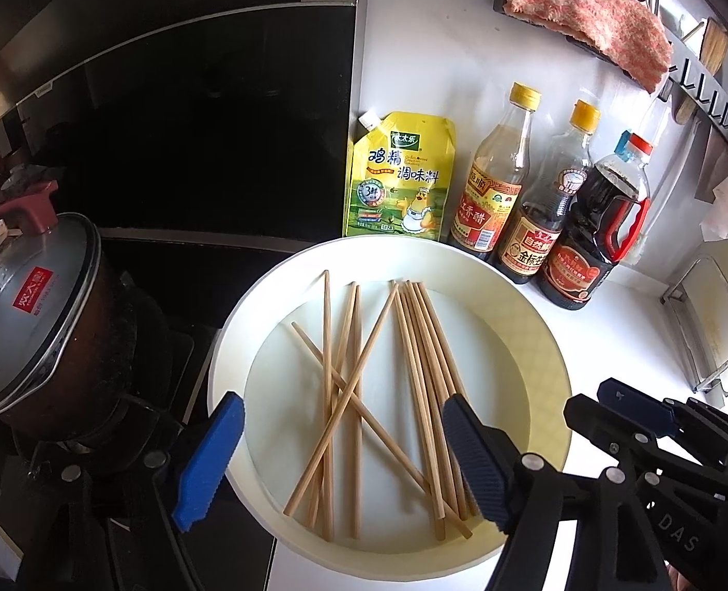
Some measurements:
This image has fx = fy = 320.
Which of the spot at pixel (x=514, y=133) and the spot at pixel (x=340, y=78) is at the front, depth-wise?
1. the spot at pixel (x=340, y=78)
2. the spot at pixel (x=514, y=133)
1
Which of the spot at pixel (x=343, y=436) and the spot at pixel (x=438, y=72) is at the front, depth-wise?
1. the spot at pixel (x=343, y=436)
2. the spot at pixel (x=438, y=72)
1
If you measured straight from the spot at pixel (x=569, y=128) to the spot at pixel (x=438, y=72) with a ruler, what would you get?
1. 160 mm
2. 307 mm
1
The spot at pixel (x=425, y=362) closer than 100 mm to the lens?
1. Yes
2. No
2
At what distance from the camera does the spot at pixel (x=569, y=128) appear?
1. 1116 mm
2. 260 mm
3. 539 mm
2
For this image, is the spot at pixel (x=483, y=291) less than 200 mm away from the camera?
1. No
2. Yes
1
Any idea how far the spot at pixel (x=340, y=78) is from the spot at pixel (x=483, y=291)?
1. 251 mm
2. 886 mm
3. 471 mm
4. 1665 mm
1
